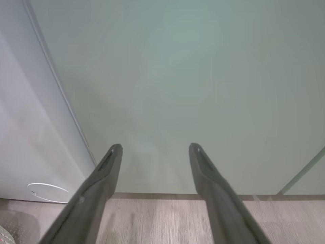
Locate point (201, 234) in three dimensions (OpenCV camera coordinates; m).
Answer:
(0.103, 0.296, 0.411)

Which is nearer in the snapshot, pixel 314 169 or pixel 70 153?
pixel 70 153

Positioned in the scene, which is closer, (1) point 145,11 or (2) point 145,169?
(1) point 145,11

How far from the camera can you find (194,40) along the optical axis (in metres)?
0.185

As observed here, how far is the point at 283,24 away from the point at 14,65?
0.963 ft

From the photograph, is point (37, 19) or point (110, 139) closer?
point (37, 19)

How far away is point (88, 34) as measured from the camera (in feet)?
0.586

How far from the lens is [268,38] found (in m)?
0.184

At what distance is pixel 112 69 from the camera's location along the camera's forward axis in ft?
0.664

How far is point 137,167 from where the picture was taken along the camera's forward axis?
33.0 cm

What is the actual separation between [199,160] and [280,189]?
1.408 feet

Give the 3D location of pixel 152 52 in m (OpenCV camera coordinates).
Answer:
(-0.011, -0.077, 0.191)

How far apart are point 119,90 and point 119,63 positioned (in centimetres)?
3.6

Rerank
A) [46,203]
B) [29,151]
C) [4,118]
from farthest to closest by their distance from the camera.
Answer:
[46,203], [29,151], [4,118]

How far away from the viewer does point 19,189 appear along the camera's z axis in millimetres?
382

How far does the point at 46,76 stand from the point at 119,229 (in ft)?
1.330

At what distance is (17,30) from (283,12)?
273mm

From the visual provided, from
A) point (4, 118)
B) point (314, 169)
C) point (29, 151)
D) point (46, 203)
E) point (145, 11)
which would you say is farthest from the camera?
point (46, 203)

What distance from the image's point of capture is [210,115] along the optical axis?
249 mm

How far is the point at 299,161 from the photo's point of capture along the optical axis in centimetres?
32.4

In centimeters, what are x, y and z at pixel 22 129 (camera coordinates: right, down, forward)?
(-22.0, 1.2, 24.6)

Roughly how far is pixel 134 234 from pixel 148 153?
0.266 m

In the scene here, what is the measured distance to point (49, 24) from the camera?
172 mm
